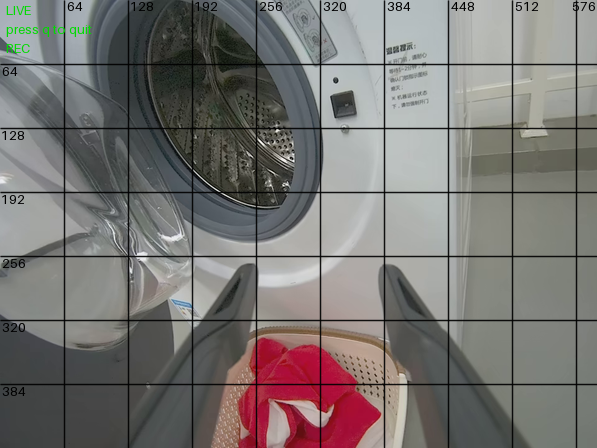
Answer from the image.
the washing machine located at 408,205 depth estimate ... 30.4 cm
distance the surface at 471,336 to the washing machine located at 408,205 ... 38.3 cm
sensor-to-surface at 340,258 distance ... 38.7 cm
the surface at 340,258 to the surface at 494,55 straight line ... 93.1 cm
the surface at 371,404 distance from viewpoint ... 44.4 cm
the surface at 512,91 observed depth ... 88.3 cm
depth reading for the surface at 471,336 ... 53.8 cm
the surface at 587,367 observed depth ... 44.0 cm
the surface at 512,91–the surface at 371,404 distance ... 97.0 cm
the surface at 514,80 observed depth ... 90.2 cm
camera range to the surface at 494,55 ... 89.0 cm
